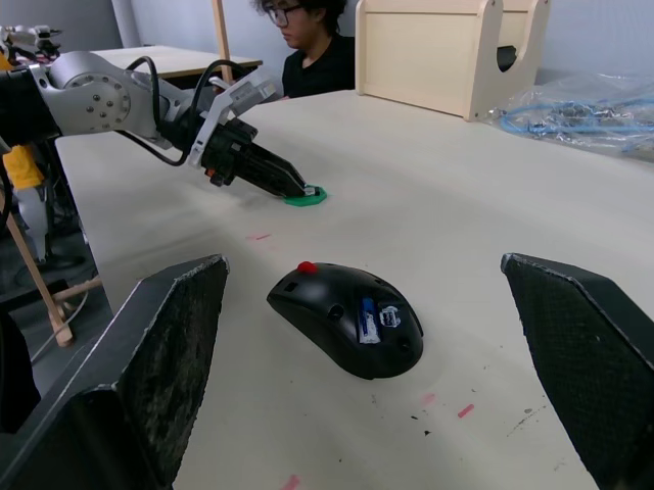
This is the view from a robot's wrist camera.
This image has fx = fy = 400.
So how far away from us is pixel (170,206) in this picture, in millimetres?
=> 422mm or so.
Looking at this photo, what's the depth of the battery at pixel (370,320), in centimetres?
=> Depth: 23.0cm.
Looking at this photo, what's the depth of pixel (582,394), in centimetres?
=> The depth is 7.2cm.
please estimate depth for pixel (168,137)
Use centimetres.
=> Roughly 39.3cm from the viewpoint.
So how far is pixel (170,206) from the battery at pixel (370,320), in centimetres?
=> It's about 28.2cm.
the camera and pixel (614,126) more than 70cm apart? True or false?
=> False
